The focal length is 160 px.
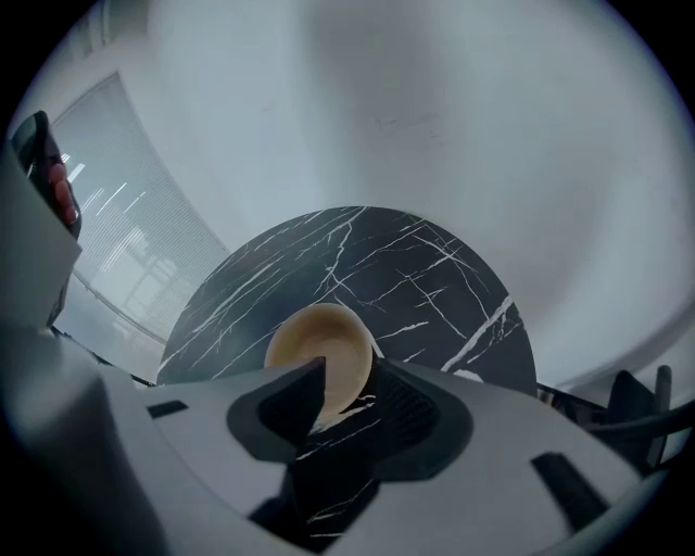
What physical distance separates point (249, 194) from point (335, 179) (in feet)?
1.759

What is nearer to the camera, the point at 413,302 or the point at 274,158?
the point at 413,302

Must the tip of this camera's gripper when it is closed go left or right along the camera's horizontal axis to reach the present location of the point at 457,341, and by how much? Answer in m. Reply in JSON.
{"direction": "right", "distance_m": 0.128}

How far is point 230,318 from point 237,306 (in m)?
0.029

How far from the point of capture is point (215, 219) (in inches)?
40.81

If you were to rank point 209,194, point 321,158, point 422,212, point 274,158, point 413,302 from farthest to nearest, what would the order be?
point 209,194, point 274,158, point 321,158, point 422,212, point 413,302

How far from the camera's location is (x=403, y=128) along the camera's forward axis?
0.719 ft

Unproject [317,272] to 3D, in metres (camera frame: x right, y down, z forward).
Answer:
(-0.059, -0.011, 0.300)

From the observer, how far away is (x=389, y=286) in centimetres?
23.5

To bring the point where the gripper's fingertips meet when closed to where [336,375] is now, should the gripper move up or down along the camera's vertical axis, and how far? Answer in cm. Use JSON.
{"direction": "down", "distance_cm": 5.4}

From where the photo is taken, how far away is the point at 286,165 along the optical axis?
44.8 cm

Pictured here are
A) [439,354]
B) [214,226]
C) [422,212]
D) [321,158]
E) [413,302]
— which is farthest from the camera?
[214,226]

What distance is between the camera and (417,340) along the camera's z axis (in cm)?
17.4

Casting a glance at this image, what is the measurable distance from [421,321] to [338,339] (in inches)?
4.06

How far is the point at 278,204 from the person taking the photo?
60.4 centimetres

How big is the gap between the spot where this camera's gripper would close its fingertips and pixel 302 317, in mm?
90

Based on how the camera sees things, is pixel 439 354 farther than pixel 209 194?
No

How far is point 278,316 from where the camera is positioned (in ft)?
0.845

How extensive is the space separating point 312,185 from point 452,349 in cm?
51.4

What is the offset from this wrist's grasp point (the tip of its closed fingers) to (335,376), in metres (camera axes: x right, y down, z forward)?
(-0.009, 0.055, 0.059)

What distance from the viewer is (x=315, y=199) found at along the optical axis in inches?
18.90

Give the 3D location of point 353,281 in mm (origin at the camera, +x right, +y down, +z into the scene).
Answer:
(7, 6, 260)

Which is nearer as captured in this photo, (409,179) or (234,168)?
(409,179)

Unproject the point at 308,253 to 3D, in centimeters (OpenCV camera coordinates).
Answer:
(-8.8, -5.4, 34.9)

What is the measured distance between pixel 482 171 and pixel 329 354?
35.6 centimetres

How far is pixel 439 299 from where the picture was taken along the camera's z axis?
0.198 metres

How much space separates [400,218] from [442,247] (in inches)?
4.89
